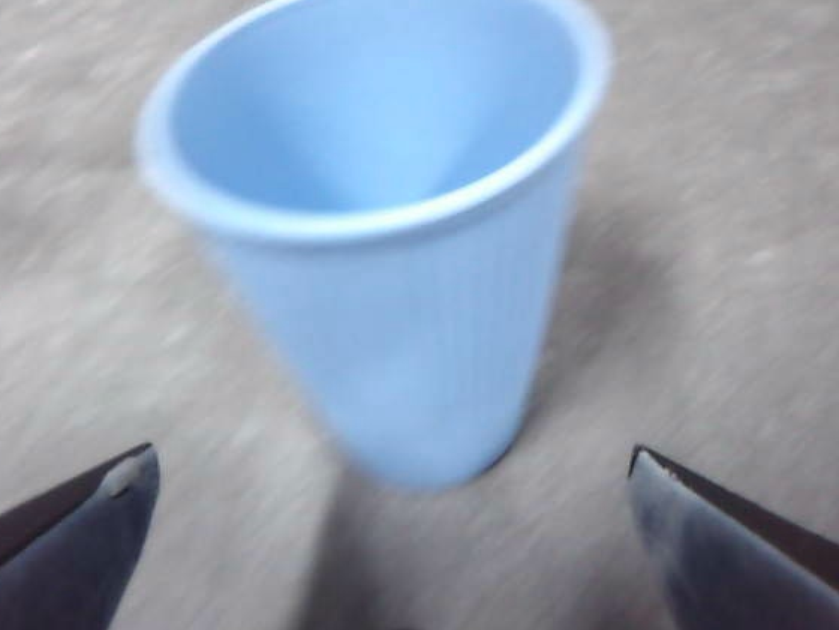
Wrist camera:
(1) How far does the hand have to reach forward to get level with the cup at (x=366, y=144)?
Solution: The cup at (x=366, y=144) is 0.066 m ahead.
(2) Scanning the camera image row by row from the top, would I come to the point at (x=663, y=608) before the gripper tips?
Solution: Nope.
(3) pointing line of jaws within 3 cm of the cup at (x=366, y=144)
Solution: Nope
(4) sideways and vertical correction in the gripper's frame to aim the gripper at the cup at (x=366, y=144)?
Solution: It's 0.008 m to the left and 0.054 m up in the gripper's frame.
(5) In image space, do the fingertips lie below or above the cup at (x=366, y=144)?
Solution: The fingertips appear below the cup at (x=366, y=144) in the picture.
